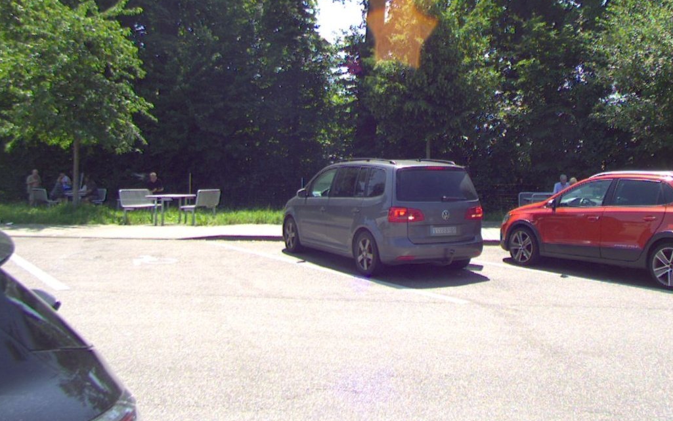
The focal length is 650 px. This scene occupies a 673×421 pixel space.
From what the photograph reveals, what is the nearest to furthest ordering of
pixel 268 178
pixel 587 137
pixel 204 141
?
pixel 587 137 → pixel 204 141 → pixel 268 178

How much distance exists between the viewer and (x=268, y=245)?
12475mm

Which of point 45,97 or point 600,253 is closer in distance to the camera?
point 600,253

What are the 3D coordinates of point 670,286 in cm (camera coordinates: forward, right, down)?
(832, 427, 93)

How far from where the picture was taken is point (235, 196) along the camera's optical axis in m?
29.3

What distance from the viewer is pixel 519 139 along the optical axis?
2513cm

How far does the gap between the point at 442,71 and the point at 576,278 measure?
983 cm

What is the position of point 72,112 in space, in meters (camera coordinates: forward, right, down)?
(17.65, -7.12, -2.55)

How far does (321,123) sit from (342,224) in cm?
1777

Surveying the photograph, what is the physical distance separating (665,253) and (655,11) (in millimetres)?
11300

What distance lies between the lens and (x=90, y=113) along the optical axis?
18365 mm

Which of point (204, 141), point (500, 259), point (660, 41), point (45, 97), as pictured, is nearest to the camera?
point (500, 259)

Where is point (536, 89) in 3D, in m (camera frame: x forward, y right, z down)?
(24.74, 7.70, -4.49)

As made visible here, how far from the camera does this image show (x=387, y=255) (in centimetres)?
886

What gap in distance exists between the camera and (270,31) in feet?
88.9

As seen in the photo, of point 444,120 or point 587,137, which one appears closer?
point 444,120

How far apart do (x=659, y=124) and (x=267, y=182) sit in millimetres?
16678

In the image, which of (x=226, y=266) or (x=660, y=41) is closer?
(x=226, y=266)

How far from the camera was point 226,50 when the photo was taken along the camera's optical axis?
87.4ft

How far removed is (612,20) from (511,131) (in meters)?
5.10

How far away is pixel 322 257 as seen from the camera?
35.6 feet

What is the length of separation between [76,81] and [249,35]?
10.9 meters

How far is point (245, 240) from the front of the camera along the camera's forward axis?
13205 mm
